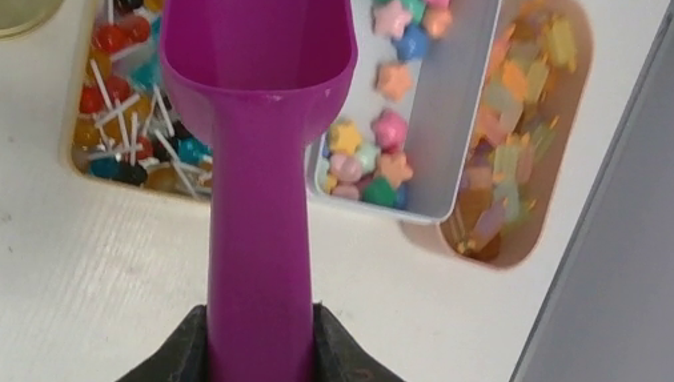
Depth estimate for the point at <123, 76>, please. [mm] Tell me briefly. It's roughly 288 mm from the lens.
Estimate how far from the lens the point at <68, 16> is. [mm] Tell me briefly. The camera is 284 mm from the point at <68, 16>.
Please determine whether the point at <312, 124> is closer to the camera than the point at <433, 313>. Yes
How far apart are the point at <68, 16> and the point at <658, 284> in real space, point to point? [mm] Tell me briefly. roughly 496 mm
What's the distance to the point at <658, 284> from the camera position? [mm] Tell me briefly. 514 mm from the camera.
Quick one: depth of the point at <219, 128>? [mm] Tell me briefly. That's 141 mm.
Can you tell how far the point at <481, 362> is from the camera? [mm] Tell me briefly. The camera is 458 mm from the point at <481, 362>.
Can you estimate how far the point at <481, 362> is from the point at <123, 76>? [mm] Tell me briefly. It comes to 340 mm.
